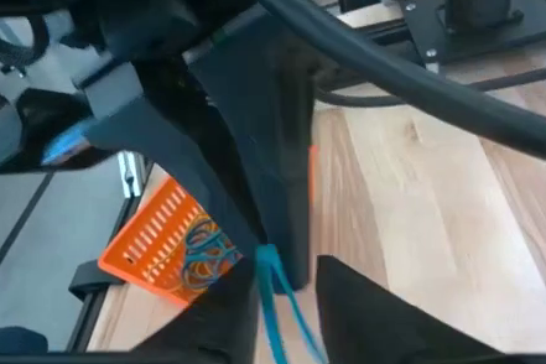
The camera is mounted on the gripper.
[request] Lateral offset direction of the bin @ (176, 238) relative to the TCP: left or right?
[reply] Left.
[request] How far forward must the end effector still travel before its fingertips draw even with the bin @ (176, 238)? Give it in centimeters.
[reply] 21.4 centimeters.
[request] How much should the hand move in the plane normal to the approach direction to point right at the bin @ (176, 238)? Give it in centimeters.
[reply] Left: 7.3 centimeters; down: 9.3 centimeters.
